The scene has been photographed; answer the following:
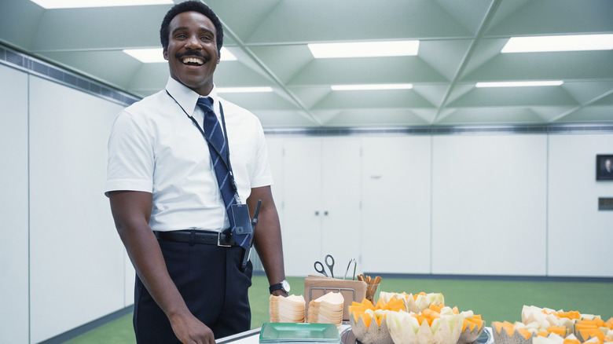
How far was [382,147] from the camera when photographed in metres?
6.78

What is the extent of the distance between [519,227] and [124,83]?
18.3ft

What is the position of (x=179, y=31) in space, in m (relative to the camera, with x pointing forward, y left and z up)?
(1.34, 0.38, 0.42)

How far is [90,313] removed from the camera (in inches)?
159

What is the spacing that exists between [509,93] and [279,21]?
3176 mm

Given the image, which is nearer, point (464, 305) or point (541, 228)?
point (464, 305)

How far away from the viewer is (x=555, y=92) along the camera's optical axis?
4922mm

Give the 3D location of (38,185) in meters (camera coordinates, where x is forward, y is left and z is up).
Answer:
(3.43, 2.03, -0.10)

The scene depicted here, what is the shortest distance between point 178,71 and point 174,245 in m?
0.52

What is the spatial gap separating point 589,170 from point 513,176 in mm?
1064

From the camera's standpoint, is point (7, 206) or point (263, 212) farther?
point (7, 206)

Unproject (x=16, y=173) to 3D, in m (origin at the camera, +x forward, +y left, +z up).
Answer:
(3.22, 2.06, -0.01)

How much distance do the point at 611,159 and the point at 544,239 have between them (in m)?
1.48

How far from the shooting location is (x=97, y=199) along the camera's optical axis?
4.13m

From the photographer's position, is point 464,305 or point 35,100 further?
point 464,305

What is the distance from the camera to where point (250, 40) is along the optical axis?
2.95m

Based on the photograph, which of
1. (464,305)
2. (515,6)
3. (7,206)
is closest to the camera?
(515,6)

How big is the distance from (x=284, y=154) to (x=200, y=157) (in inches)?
221

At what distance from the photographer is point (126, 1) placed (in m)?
2.67

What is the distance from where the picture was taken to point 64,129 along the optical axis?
371 centimetres

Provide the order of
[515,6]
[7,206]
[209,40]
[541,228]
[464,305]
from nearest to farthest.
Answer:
[209,40] → [515,6] → [7,206] → [464,305] → [541,228]

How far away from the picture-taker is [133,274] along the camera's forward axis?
4738mm

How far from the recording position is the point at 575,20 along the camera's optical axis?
8.53ft
